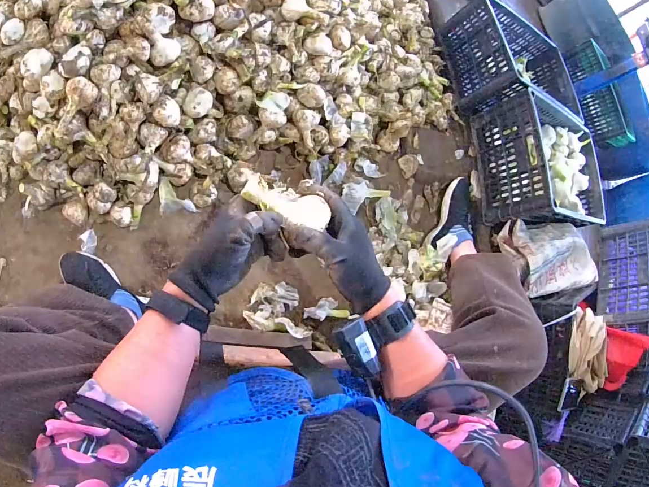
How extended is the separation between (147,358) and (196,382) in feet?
0.277

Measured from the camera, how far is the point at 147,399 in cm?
27.1

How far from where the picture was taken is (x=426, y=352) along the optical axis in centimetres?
37.6

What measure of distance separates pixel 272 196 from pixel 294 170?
34.7 cm

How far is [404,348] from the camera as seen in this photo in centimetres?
37.1

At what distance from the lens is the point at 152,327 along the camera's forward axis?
0.971 feet

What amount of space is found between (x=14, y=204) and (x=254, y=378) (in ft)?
1.939

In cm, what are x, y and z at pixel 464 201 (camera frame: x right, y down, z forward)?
(37.7, -10.6, 87.0)

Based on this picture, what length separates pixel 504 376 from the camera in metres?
0.452

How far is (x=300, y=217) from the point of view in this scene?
1.242ft

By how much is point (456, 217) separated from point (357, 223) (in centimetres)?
55.0

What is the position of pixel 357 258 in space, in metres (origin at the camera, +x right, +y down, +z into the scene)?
(0.036, 0.016, 0.374)

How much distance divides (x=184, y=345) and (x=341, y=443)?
20.2cm

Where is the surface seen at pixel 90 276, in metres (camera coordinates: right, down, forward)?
(-0.405, 0.064, 0.508)

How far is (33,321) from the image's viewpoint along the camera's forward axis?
264 mm

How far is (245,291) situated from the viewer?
25.74 inches

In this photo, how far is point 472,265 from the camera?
686 mm
